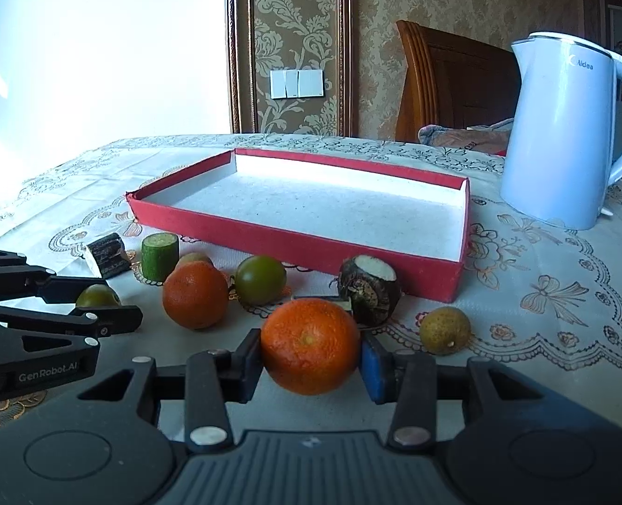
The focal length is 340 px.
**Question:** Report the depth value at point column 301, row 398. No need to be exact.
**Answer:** The camera sees point column 301, row 398 at a depth of 17 centimetres.

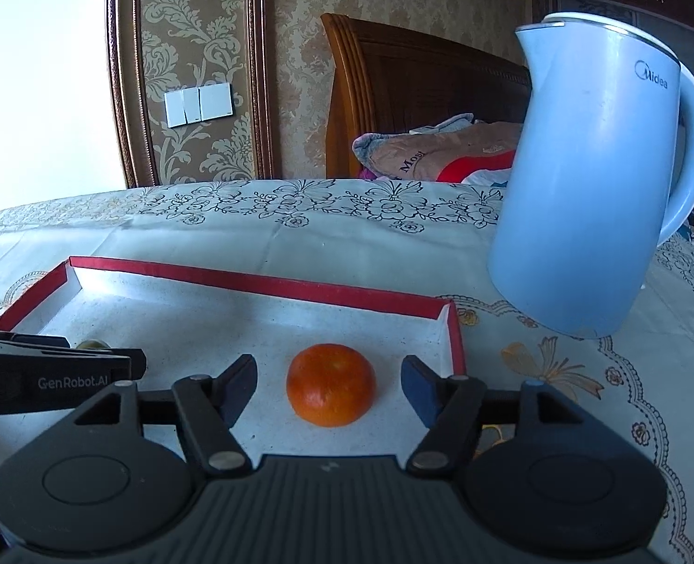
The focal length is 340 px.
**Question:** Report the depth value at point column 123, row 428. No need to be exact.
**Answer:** The camera sees point column 123, row 428 at a depth of 6 centimetres.

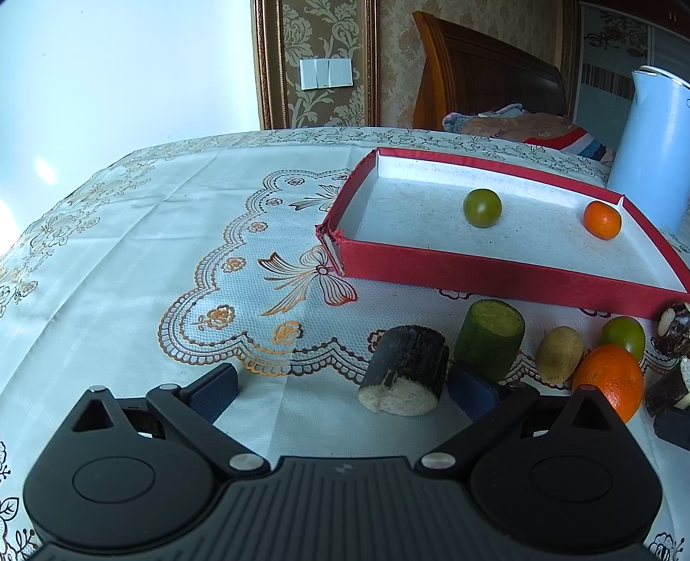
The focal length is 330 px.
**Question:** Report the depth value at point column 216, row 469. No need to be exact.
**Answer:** The camera sees point column 216, row 469 at a depth of 6 centimetres.

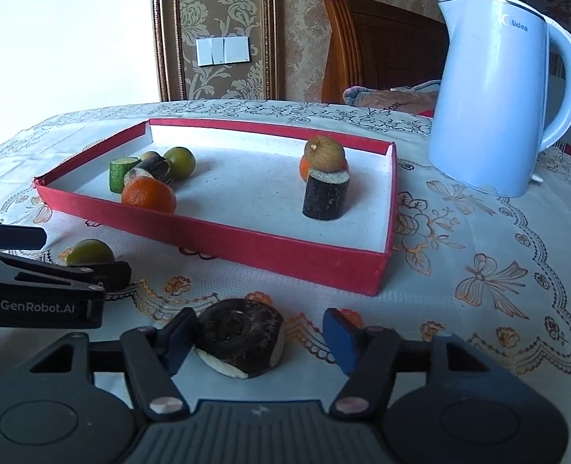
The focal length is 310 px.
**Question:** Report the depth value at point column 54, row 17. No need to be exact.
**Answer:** The camera sees point column 54, row 17 at a depth of 57 centimetres.

